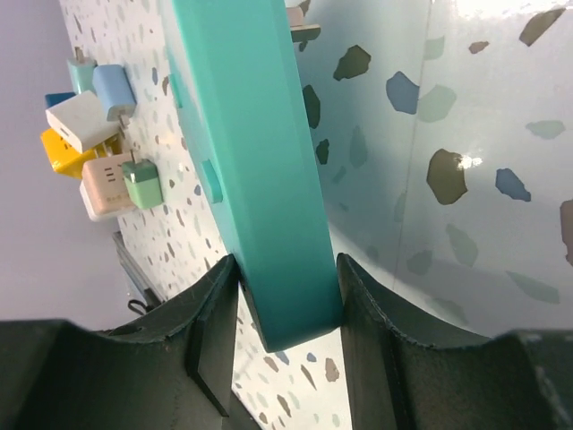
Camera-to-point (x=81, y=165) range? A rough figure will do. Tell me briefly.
Roughly 44 cm from the viewpoint.
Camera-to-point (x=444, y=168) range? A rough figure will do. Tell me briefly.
Roughly 12 cm from the viewpoint.
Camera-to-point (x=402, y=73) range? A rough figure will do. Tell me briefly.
Roughly 12 cm from the viewpoint.
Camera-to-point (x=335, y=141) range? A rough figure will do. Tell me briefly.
Roughly 15 cm from the viewpoint.
